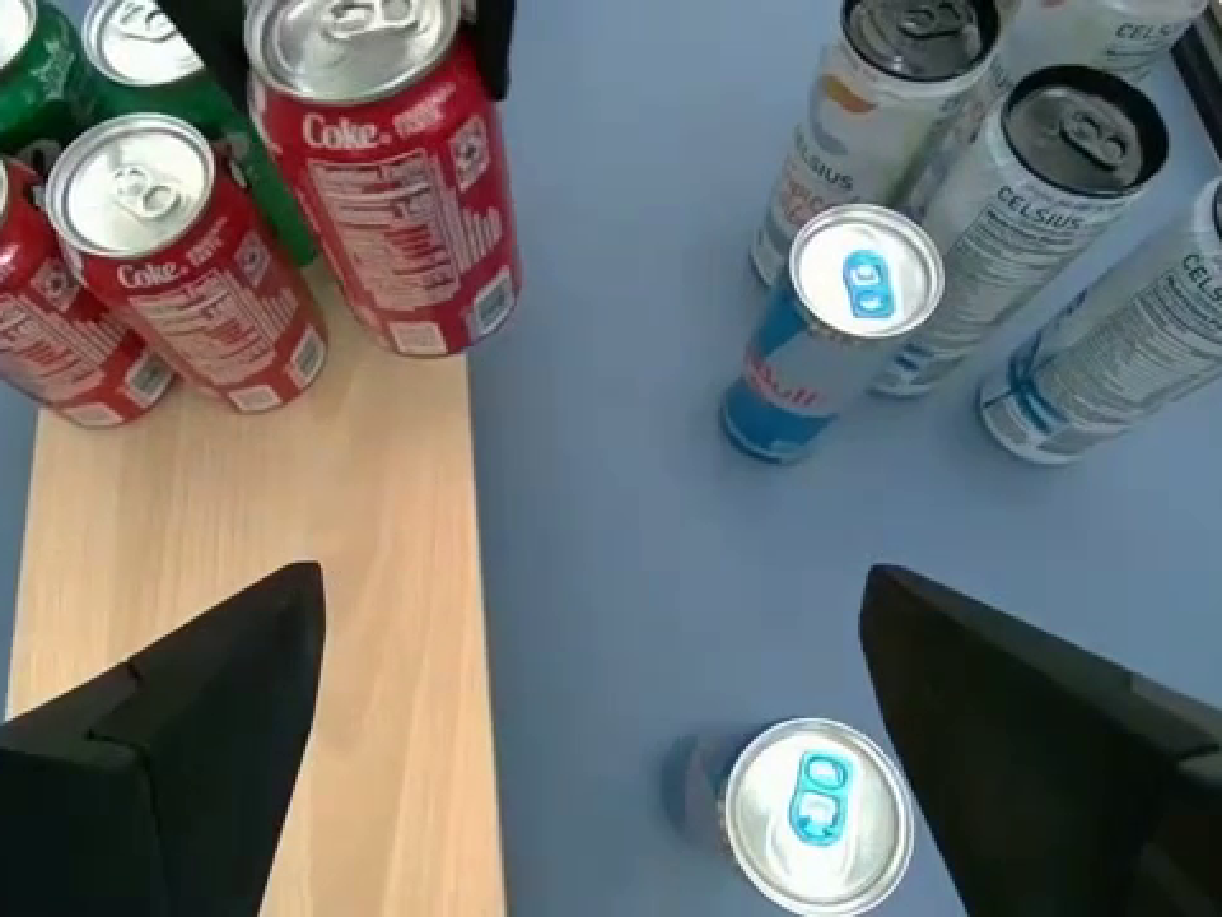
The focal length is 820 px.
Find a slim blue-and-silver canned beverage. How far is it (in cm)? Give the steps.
Location: (859, 289)
Opposite edges: (775, 290), (873, 376)
Size in the image = sqrt((873 - 775)^2 + (376 - 290)^2) = 130 px
Physical size: about 4.8 cm
Depth = focal length * physical size / size in the image = 820 * 4.8 / 130 = 30.3 cm
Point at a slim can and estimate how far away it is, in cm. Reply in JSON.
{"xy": [1062, 161], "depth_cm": 26.8}
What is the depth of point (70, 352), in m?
0.301
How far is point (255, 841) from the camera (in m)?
0.083
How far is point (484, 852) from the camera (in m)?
0.306
